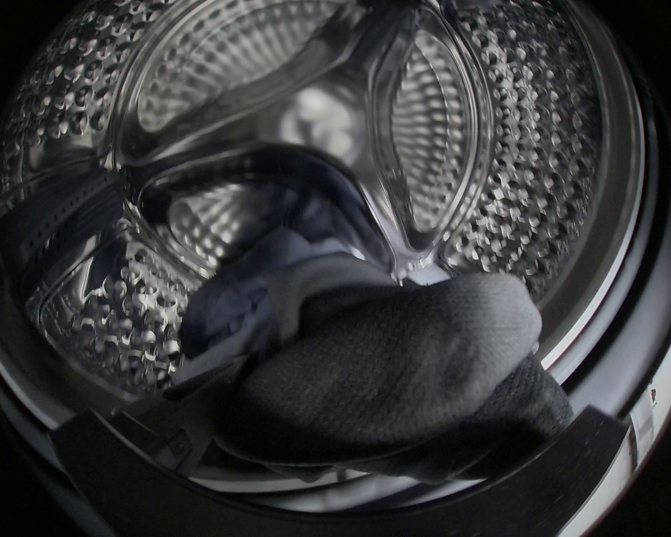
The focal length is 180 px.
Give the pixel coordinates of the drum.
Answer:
[531, 141]

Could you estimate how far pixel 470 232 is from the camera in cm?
24.4

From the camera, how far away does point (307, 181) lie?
0.18 m

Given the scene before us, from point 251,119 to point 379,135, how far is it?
12.9 centimetres

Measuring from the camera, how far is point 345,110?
14.0 cm

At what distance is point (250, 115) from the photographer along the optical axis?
13.0 centimetres

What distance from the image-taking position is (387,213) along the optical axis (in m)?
0.22

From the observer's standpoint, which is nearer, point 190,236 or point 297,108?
point 297,108

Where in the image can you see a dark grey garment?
(392, 364)

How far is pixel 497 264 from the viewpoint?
0.20m

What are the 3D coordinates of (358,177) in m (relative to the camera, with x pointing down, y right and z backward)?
(-0.099, 0.026, -0.185)

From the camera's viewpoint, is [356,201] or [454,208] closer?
[356,201]

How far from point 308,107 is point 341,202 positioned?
0.354 ft

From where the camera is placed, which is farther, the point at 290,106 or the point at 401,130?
the point at 401,130

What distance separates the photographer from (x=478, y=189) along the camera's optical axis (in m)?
0.23

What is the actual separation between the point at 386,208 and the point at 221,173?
19.4 centimetres

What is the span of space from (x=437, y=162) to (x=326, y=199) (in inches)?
6.93

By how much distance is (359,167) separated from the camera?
0.18 metres

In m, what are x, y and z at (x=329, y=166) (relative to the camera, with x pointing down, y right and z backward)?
(-0.105, -0.006, -0.172)
